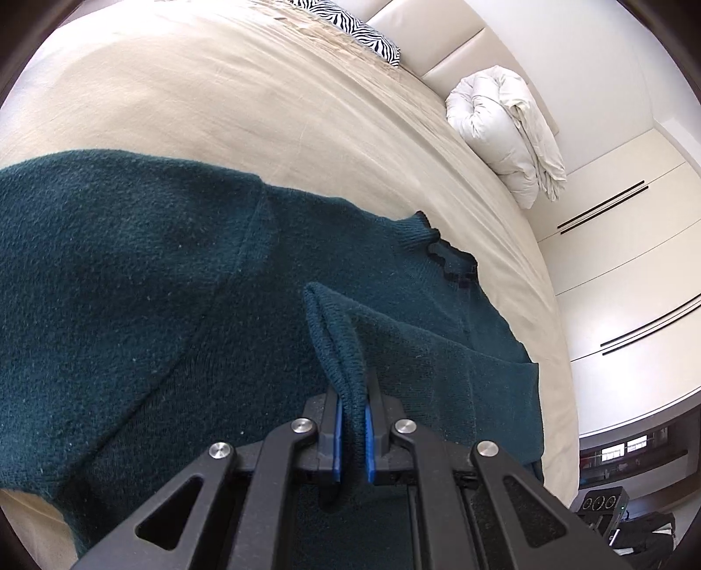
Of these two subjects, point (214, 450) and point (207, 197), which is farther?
point (207, 197)

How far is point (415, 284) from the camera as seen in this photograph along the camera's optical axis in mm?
216

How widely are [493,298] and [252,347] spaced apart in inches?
13.73

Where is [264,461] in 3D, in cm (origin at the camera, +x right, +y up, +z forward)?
(-2.3, -4.2, 6.0)

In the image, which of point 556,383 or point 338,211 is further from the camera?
point 556,383

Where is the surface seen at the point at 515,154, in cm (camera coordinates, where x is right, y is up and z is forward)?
(73.1, 66.2, 89.2)

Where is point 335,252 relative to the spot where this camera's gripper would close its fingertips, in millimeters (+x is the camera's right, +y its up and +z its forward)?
(-9, 67, 37)

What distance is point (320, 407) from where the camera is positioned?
0.091m

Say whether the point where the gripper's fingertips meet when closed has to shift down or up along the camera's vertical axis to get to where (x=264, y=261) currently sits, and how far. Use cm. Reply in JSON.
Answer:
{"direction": "up", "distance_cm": 5.6}

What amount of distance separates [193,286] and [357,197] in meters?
0.158

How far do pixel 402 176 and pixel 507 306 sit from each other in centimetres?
26.7

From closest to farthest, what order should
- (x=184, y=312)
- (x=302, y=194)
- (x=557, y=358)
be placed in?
(x=184, y=312)
(x=302, y=194)
(x=557, y=358)

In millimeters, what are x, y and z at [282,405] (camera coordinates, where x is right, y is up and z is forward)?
(-30, -44, 108)

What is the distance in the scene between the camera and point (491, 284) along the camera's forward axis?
1.201 feet

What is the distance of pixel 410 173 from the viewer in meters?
0.319

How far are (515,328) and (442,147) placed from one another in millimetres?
461

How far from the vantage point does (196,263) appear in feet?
0.331

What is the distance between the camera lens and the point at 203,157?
127 mm

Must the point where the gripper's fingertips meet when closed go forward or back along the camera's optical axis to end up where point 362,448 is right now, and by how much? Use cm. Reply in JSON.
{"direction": "back", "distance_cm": 4.2}

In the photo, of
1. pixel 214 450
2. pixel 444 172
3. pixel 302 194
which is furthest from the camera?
pixel 444 172

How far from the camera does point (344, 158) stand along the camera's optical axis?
226 millimetres

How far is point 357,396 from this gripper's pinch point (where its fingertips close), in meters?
0.033

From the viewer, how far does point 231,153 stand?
143 millimetres

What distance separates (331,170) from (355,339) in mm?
152

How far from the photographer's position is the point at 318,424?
0.268 ft

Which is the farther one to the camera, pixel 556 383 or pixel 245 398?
pixel 556 383

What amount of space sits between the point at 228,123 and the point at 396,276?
17.5cm
